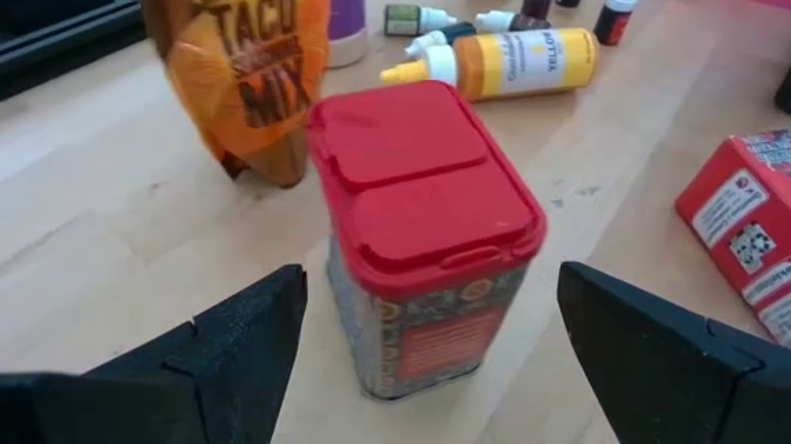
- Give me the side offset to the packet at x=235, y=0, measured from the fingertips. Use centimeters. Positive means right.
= -6.2
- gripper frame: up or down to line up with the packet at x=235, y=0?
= up
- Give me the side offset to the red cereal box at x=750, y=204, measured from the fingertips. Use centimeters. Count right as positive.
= +12.6
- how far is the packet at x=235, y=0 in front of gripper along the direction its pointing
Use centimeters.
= 6.9
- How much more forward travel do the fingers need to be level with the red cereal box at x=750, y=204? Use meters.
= 0.060
